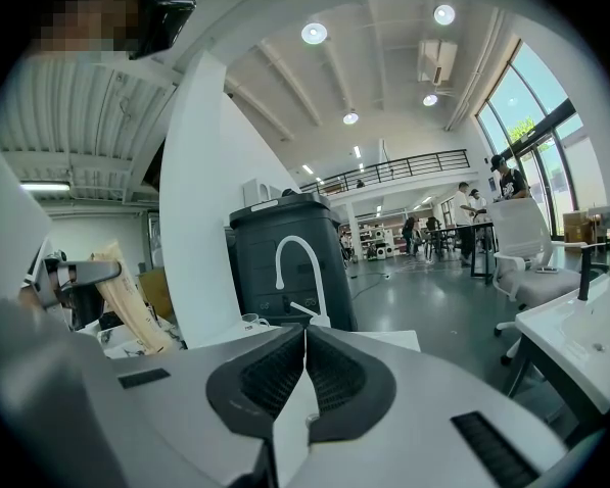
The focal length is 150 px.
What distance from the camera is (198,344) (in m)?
0.51

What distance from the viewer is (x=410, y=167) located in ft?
14.13

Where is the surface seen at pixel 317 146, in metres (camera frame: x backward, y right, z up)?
(-5.271, 0.454, 3.670)

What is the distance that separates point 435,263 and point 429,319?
7.425 ft

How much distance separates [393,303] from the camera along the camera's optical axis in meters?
1.64

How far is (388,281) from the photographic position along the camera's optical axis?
2.43m

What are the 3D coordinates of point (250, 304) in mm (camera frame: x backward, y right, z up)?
(-743, -282, -315)

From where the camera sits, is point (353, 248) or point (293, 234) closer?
point (293, 234)

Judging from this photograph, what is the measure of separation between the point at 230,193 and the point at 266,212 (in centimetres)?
151.3

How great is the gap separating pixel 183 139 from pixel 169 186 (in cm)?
25.0

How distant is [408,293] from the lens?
1.80 m

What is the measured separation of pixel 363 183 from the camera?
4997mm

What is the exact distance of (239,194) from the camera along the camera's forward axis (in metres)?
1.99

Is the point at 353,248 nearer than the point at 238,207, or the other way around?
the point at 238,207

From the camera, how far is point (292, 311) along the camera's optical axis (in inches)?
26.64

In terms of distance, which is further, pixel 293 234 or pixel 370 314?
pixel 370 314

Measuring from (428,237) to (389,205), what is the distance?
2197 millimetres
